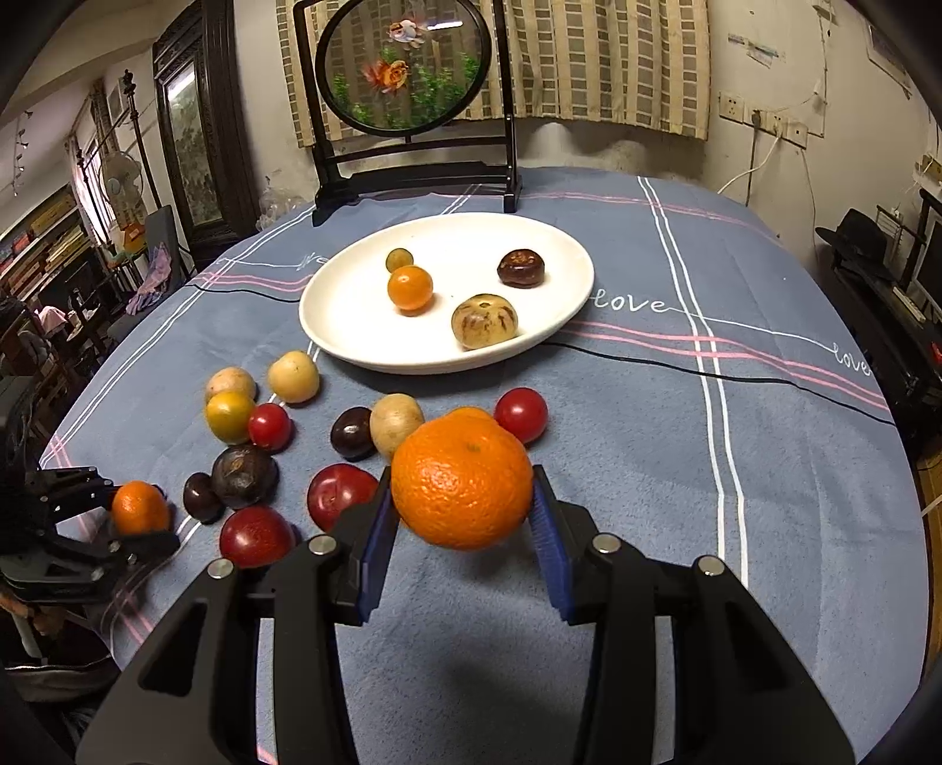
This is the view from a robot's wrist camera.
With a depth crop keeping only points farther than some threshold, which of the small orange fruit at 463,476 or the dark brown fruit at 521,266 could be kept while the other is removed? the dark brown fruit
Using a depth slice that isolates whichever of the dark brown fruit at 521,266 and the small orange fruit at 463,476 is nearer, would the slice exclude the small orange fruit at 463,476? no
